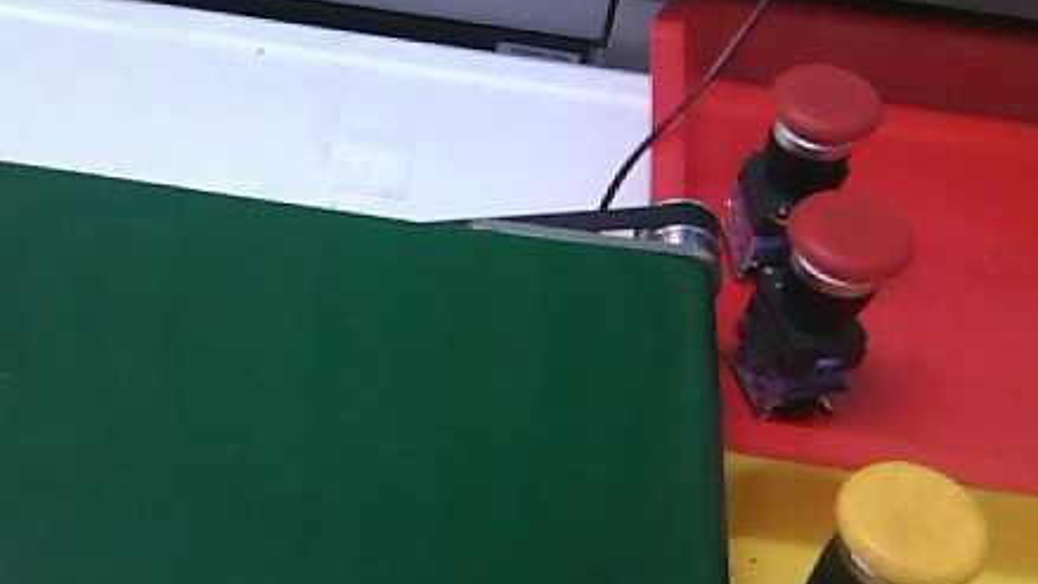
Please tell me the depth of the red button near (x=828, y=107) as seen from the camera. (Unit: millimetres)

roughly 393 mm

how wide would u say the red button near (x=828, y=107) is
(Unit: millimetres)

roughly 34 mm

